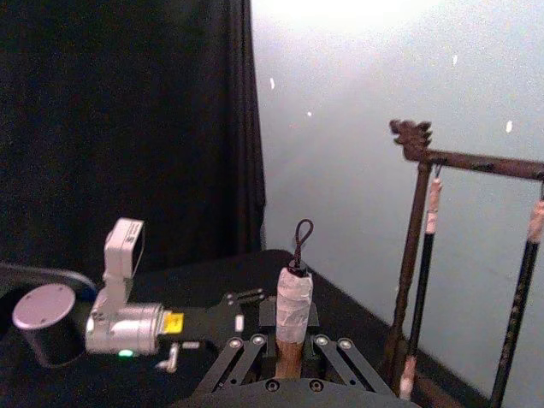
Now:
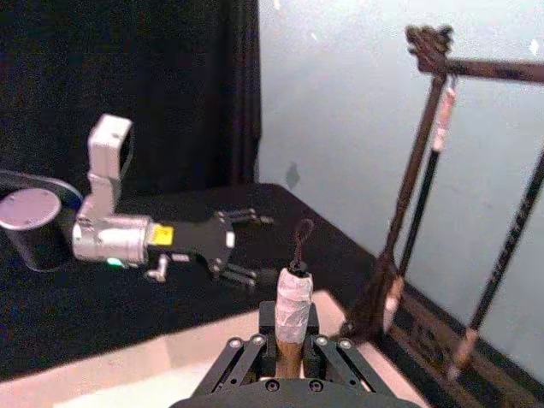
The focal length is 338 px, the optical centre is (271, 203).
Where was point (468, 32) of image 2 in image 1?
[448, 112]
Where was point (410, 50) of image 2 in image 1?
[396, 139]
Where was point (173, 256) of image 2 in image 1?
[183, 344]
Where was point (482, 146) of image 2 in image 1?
[477, 215]
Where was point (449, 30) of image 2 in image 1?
[427, 125]
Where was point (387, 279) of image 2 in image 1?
[399, 357]
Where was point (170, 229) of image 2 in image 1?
[180, 316]
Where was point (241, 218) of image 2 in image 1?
[249, 299]
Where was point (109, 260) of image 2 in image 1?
[121, 352]
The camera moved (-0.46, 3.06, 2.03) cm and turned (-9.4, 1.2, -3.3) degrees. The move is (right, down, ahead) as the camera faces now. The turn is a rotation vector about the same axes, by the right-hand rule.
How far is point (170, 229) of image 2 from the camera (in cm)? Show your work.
Match in image 1: (180, 316)
Lens distortion: small
Without the rotation = (180, 316) rotated by (9.4, -1.2, 3.3) degrees = (171, 252)
Parallax in y = 252 − 229 = 23 px
Pixels from centre = 252 − 203 = 49 px
Depth = (focal length × move down − pixels from centre × move ahead) ÷ parallax = (338 × 3.06 − 49 × 2.03) ÷ 23 = (1034.28 − 99.47) ÷ 23 = 934.81 ÷ 23 = 40.6 cm
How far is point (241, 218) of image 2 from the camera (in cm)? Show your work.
Match in image 1: (249, 299)
Lens distortion: small
Without the rotation = (249, 299) rotated by (9.4, -1.2, 3.3) degrees = (239, 240)
Parallax in y = 240 − 218 = 22 px
Pixels from centre = 240 − 203 = 37 px
Depth = (focal length × move down − pixels from centre × move ahead) ÷ parallax = (338 × 3.06 − 37 × 2.03) ÷ 22 = (1034.28 − 75.11) ÷ 22 = 959.17 ÷ 22 = 43.6 cm
